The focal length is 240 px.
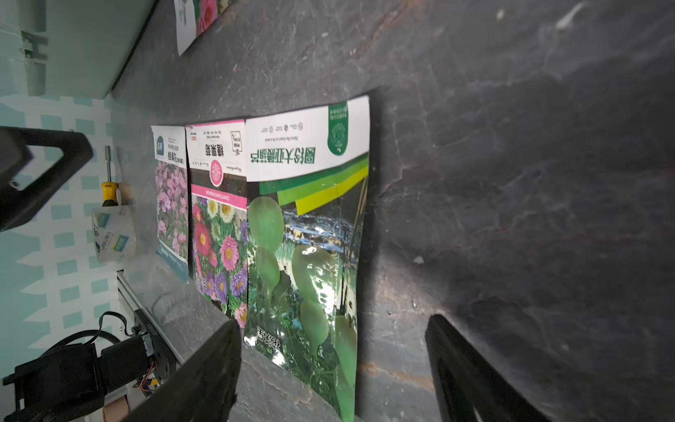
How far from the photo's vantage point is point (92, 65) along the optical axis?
381 millimetres

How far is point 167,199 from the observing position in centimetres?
31.2

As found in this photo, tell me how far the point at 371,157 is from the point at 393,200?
2.4 cm

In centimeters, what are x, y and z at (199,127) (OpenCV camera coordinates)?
(-13.4, -7.3, 23.8)

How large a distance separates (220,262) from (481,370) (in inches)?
9.09

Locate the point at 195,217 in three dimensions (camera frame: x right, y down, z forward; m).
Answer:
(-0.154, 0.014, 0.267)

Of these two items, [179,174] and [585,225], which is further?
[179,174]

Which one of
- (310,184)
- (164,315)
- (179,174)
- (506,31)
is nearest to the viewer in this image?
(506,31)

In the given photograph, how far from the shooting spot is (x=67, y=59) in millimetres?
352

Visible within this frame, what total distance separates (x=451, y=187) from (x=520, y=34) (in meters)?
0.054

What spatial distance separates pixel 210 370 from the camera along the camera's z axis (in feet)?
0.238

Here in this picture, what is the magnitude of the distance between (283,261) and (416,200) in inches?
4.19

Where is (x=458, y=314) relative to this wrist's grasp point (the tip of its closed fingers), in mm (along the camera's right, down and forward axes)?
(54, -6, 7)

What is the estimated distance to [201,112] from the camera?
0.792 ft

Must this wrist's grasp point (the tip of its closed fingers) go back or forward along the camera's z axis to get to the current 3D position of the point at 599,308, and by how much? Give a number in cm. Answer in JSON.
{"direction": "back", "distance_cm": 1.9}

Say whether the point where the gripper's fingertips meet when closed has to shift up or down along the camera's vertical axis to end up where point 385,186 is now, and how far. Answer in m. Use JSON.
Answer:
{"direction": "up", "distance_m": 0.059}

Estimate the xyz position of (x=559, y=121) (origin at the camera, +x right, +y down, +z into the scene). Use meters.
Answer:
(0.076, -0.026, 0.078)

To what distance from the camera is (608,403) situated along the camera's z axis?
3.01 inches

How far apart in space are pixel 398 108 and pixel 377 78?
1.9cm

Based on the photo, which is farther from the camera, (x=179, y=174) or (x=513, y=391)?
(x=179, y=174)

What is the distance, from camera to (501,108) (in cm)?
8.7

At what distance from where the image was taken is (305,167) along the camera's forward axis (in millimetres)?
151

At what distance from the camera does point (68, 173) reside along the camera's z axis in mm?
162

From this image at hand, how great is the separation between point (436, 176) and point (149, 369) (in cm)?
52.5

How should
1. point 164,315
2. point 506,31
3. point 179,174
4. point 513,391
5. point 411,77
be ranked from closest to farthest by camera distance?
1. point 513,391
2. point 506,31
3. point 411,77
4. point 179,174
5. point 164,315

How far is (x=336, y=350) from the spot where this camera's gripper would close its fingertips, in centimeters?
6.2

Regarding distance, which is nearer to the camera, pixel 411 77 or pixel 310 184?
pixel 411 77
